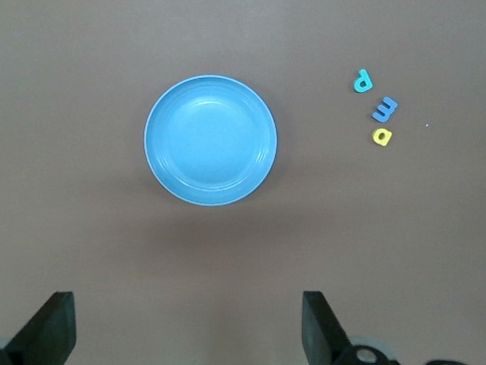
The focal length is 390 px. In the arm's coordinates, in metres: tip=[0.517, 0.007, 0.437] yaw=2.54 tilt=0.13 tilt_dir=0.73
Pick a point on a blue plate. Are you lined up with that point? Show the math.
Blue plate: pixel (209, 130)
Spot straight below the gripper: (216, 132)
Gap right in the picture ≈ -0.010 m
Gap up in the picture ≈ 0.004 m
Picture right, in the arm's axes = (cos(yaw), sin(yaw)) = (cos(2.54), sin(2.54)) = (-0.824, 0.566)
Picture up, in the arm's axes = (-sin(yaw), cos(yaw)) = (-0.566, -0.824)
Move = gap right × picture right + gap up × picture up = -0.010 × (-0.824, 0.566) + 0.004 × (-0.566, -0.824) = (0.006, -0.009) m
Goal = tip + move = (0.517, 0.007) + (0.006, -0.009) = (0.523, -0.002) m
Length of the move = √(0.006² + (-0.009)²) = 0.011 m
Lined up (within 0.02 m)? 0.011 < 0.02, so yes
